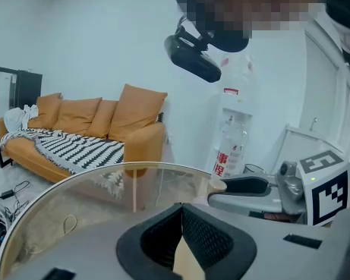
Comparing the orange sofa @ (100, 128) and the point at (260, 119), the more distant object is the point at (260, 119).
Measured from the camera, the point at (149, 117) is 91.1 centimetres away.
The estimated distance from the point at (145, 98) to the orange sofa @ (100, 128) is 45.3 centimetres.
